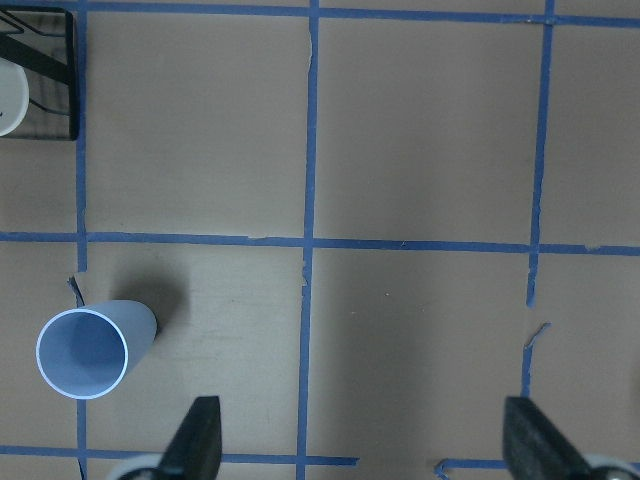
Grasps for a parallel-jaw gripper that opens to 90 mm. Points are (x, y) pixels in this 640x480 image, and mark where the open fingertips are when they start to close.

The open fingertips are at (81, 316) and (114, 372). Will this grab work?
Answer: No

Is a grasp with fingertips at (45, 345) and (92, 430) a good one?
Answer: No

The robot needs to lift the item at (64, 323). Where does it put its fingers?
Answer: [[72, 302], [124, 386]]

